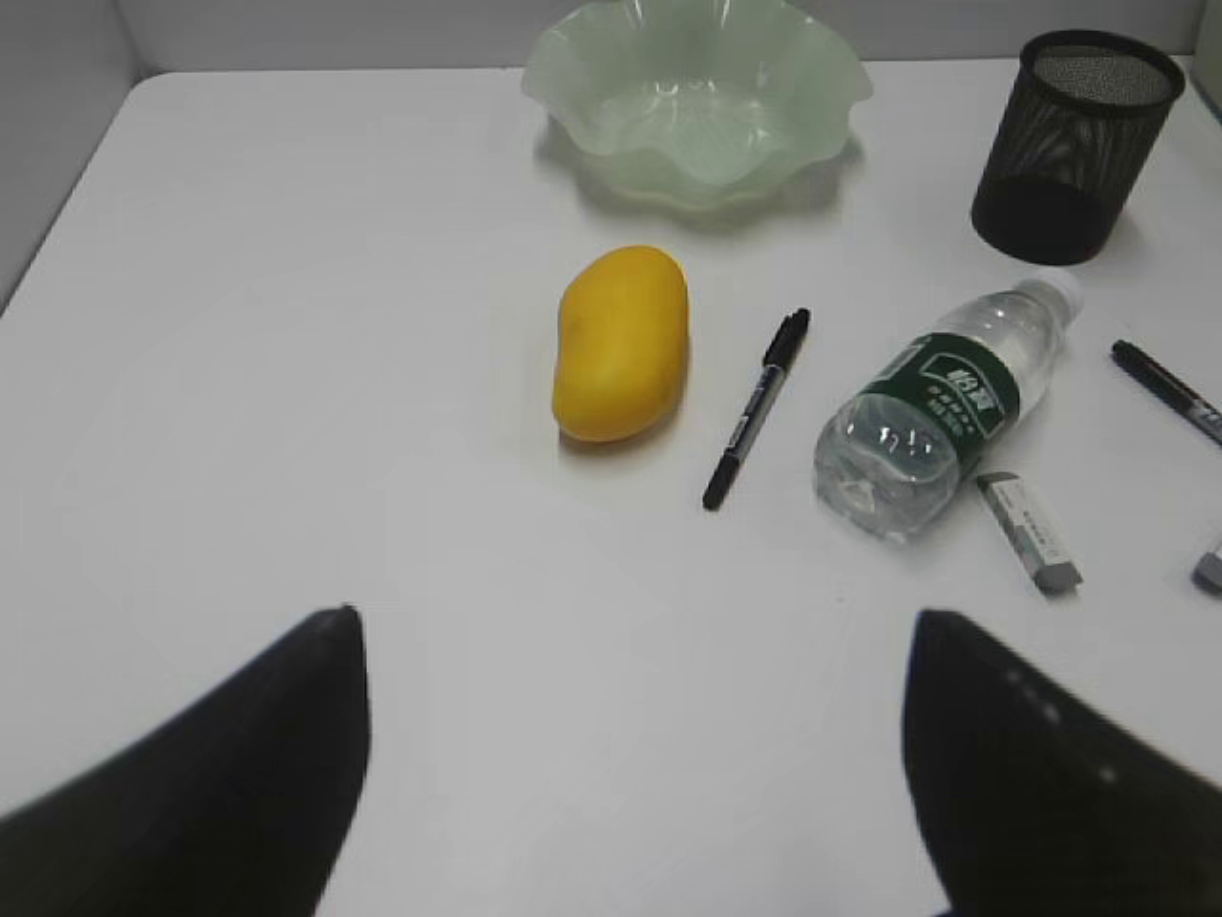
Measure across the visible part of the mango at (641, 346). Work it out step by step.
Physical size ≈ 6.1 cm
Edges: (559, 339), (687, 350)
Size in pixels = √((687 - 559)² + (350 - 339)²) = 128 px
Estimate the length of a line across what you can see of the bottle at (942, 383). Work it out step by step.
Physical size ≈ 5.5 cm
Edges: (907, 348), (998, 438)
Size in pixels = √((998 - 907)² + (438 - 348)²) = 128 px
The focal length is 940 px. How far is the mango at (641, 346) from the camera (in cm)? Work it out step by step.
Distance from the camera = focal length · physical size / size in pixels = 940 · 6.1 / 128 = 44.8 cm
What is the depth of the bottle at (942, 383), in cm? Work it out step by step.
Distance from the camera = focal length · physical size / size in pixels = 940 · 5.5 / 128 = 40.4 cm
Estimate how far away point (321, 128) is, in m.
0.632
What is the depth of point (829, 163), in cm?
60.9
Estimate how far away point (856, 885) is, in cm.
32.3
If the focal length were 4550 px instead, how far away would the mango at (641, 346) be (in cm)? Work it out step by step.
Distance from the camera = focal length · physical size / size in pixels = 4550 · 6.1 / 128 = 216.8 cm
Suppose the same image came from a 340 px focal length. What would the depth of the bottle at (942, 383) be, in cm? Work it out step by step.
Distance from the camera = focal length · physical size / size in pixels = 340 · 5.5 / 128 = 14.6 cm
